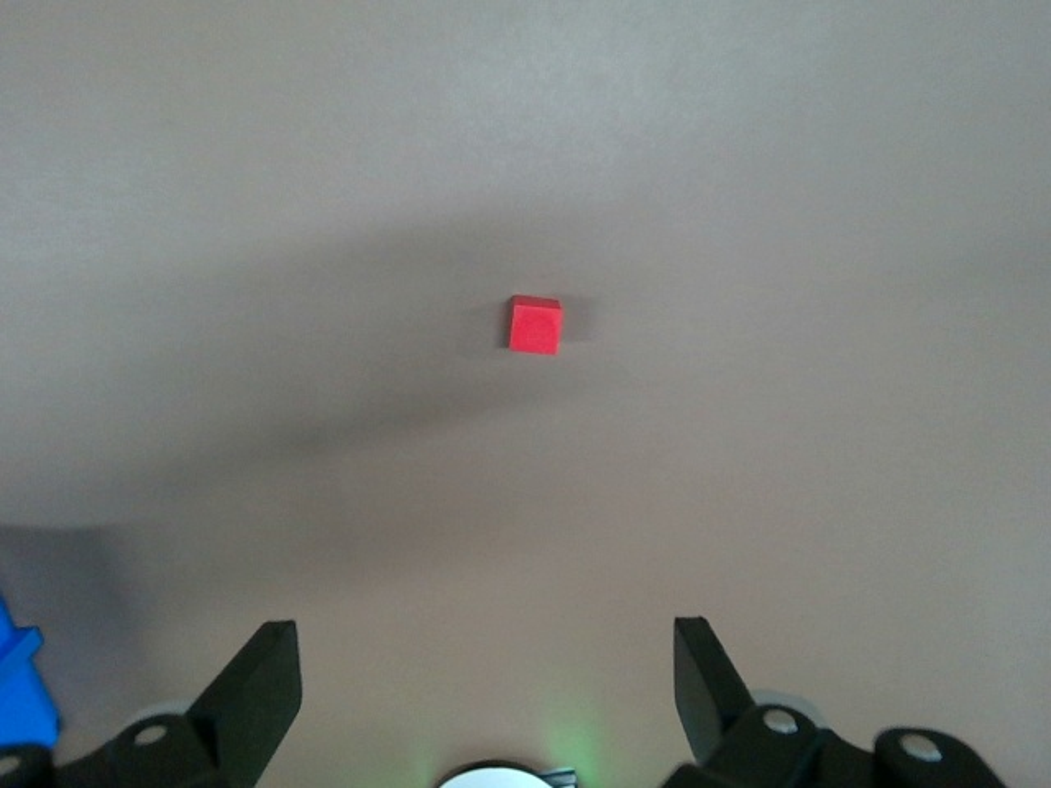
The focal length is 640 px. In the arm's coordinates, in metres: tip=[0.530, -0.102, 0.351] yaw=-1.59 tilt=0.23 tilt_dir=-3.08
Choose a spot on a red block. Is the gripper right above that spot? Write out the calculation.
Red block: at (534, 316)
Going straight down, the gripper lands at: (501, 318)
Gap right in the picture: about 0.025 m
Gap up in the picture: about 0.006 m
Picture right, in the arm's axes = (cos(yaw), sin(yaw)) = (cos(-1.59), sin(-1.59)) = (-0.019, -1.000)
Picture up, in the arm's axes = (-sin(yaw), cos(yaw)) = (1.000, -0.019)
Move = gap right * picture right + gap up * picture up = 0.025 * (-0.019, -1.000) + 0.006 * (1.000, -0.019) = (0.006, -0.025) m
Target = tip + move = (0.530, -0.102) + (0.006, -0.025) = (0.536, -0.127) m
Distance to move = sqrt(0.006^2 + (-0.025)^2) = 0.026 m
Lined up (within 0.02 m)? 0.026 >= 0.02, so no
